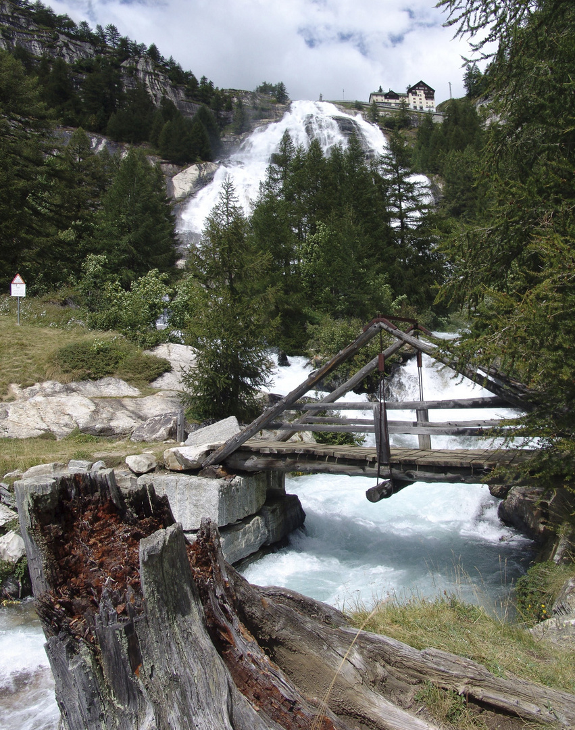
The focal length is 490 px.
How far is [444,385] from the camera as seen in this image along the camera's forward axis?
18.7 m

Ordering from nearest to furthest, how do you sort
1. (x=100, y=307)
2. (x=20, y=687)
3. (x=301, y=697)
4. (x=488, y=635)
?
(x=301, y=697)
(x=488, y=635)
(x=20, y=687)
(x=100, y=307)

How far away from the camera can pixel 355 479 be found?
13914 millimetres

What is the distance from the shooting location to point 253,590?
306cm

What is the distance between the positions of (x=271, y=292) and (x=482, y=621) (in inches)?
520

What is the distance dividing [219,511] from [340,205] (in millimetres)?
29677

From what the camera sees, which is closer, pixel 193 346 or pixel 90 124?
pixel 193 346

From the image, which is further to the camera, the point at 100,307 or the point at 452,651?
the point at 100,307

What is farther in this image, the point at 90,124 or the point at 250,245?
the point at 90,124

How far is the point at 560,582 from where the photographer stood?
6.00m

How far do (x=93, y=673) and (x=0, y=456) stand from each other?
9.20 meters

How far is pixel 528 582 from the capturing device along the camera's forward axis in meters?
6.62

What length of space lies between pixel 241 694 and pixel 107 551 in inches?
40.0

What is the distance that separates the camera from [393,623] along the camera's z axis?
4.30 m

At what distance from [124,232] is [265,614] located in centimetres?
3019

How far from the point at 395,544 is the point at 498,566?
1989 millimetres

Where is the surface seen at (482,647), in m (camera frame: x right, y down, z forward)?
(1.45, 2.11, 3.67)

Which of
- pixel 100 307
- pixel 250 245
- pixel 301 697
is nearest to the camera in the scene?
pixel 301 697

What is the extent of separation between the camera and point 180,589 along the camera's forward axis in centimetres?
245

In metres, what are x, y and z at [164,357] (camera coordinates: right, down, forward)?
(-4.50, -0.26, 18.02)

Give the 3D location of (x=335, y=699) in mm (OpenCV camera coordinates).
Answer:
(264, 1839, 2709)

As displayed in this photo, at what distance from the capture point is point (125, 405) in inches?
554

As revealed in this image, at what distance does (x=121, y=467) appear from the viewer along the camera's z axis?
9828mm
